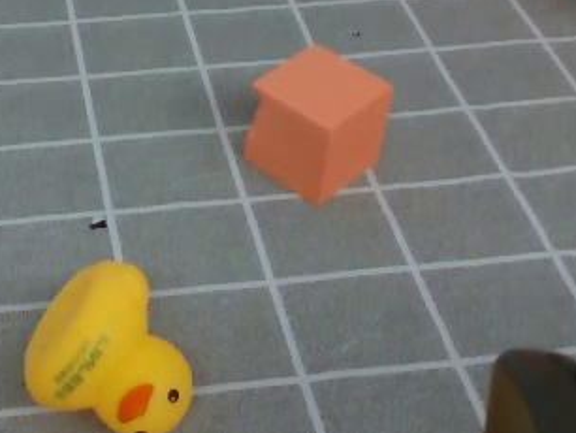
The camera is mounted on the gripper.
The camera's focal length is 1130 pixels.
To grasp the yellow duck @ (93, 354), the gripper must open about 4.8 centimeters.
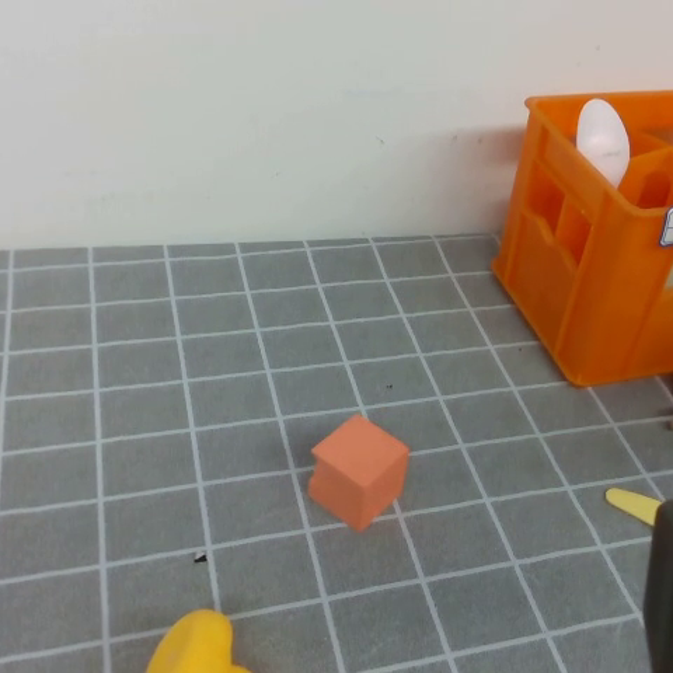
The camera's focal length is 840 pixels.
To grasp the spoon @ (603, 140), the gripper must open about 4.2 centimeters.
